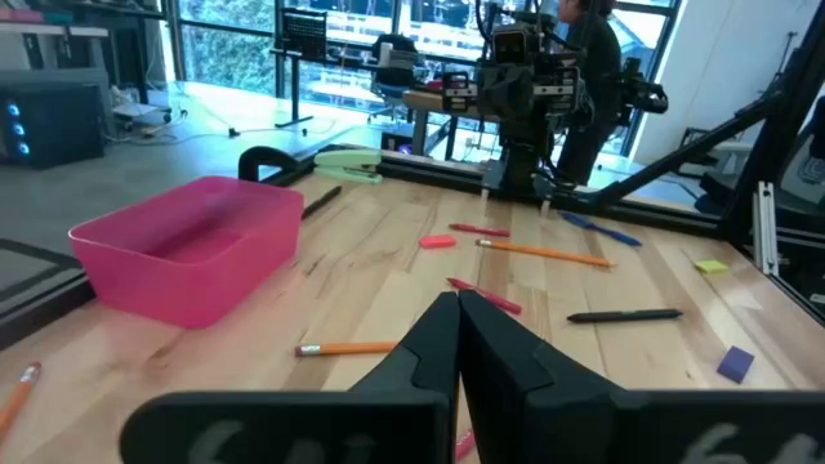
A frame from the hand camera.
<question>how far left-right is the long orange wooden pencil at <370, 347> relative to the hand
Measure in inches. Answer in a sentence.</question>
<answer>The lateral shift required before the jaws line up with the long orange wooden pencil at <370, 347> is 1.9 inches left.</answer>
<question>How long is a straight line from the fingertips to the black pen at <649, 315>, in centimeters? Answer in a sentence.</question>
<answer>Right now, the black pen at <649, 315> is 41.7 centimeters from the gripper tips.</answer>
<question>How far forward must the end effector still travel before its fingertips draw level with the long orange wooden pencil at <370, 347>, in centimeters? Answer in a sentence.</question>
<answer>Looking down the gripper's axis, the fingertips are behind the long orange wooden pencil at <370, 347> by 19.7 centimeters.</answer>
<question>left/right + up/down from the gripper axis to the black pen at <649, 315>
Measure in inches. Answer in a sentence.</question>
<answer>To line the gripper up with the black pen at <649, 315> in its own frame, it should move 9.4 inches right and 6.9 inches down.</answer>
